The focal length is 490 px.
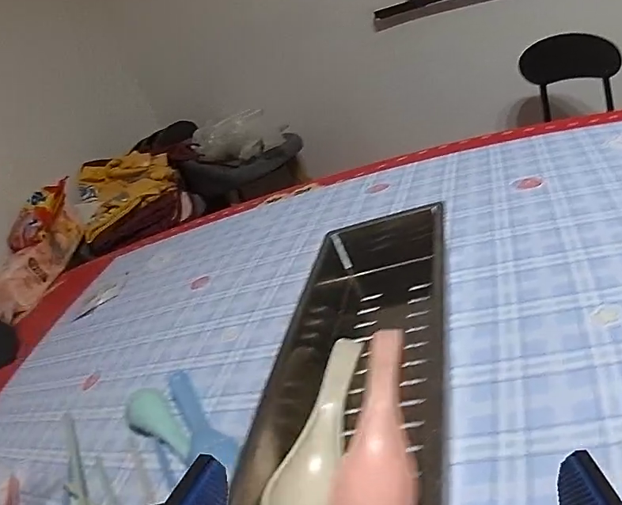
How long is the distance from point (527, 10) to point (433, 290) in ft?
3.730

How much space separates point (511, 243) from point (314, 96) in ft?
3.633

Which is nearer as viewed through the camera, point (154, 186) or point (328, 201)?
point (328, 201)

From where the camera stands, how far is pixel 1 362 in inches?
6.30

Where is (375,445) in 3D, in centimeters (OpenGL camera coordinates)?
(2.9, -8.9, -21.3)

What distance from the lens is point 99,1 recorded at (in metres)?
1.321

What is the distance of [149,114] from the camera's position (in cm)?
148.3

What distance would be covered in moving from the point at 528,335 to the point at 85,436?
1.155 ft

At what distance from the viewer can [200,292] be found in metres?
0.506

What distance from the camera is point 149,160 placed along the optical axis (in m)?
1.198

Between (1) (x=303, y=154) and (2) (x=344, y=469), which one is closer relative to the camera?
(2) (x=344, y=469)

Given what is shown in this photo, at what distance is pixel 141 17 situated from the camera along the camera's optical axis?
1.353 m

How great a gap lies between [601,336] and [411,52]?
1152 mm

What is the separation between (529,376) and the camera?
226mm

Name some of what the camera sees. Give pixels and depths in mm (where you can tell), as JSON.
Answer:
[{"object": "cream spoon", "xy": [312, 472], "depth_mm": 210}, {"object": "black chair", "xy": [566, 63], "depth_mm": 936}, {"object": "long steel tray", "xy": [433, 241]}, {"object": "pink spoon", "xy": [379, 464], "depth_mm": 203}]

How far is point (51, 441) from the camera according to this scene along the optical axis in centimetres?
38.2

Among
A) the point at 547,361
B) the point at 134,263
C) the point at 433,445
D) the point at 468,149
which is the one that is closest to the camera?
the point at 433,445

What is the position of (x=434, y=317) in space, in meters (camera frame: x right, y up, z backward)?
(0.062, -0.032, -0.237)
